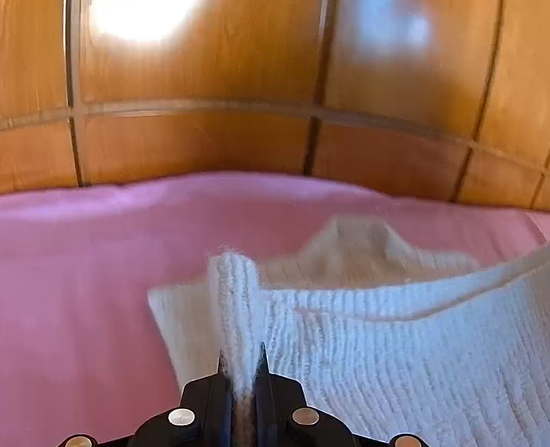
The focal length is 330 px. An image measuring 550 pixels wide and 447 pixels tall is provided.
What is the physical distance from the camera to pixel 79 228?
361 millimetres

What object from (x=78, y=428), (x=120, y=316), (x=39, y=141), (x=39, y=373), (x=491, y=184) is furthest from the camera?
(x=491, y=184)

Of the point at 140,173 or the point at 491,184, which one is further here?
the point at 491,184

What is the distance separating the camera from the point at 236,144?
52.1cm

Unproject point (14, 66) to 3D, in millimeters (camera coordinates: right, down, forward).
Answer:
(-378, -259, 340)

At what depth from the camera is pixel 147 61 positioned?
16.32 inches

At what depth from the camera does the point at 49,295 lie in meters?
0.260

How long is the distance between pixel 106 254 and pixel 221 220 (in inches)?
5.91

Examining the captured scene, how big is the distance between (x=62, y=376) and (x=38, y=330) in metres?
0.060

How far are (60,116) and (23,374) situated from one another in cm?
38.9

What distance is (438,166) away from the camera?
2.109 feet

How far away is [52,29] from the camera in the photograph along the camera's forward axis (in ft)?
1.104

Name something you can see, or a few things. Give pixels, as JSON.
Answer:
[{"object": "white ribbed knit garment", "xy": [429, 358]}]

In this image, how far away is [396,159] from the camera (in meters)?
0.607

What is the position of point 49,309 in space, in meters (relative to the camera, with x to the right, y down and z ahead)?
(-0.208, 0.074, 0.246)

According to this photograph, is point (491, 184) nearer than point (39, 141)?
No

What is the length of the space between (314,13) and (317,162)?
10.27 inches

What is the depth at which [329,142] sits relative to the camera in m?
0.559
